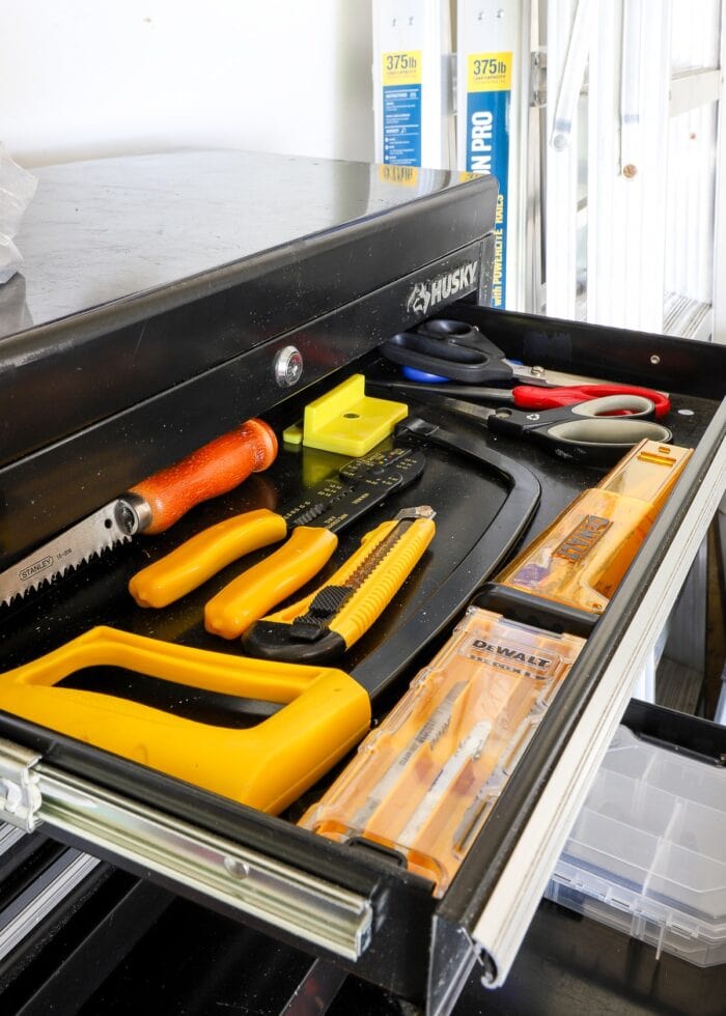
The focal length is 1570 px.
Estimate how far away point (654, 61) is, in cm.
144.3
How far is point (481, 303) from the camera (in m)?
1.172
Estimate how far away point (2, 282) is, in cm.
82.9
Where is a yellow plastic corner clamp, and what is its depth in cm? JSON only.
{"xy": [350, 419], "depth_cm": 102.5}
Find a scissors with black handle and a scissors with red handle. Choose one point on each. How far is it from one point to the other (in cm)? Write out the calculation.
Scissors with black handle: pixel (489, 368), depth ≈ 108.0 cm
Scissors with red handle: pixel (533, 393), depth ≈ 106.0 cm
Difference in the image plane ≈ 3.4 cm
Depth difference = 108.0 − 106.0 = 2.0 cm
Straight-line distance = √(difference in the image plane² + depth difference²) = √(3.4² + 2.0²) = 3.9 cm
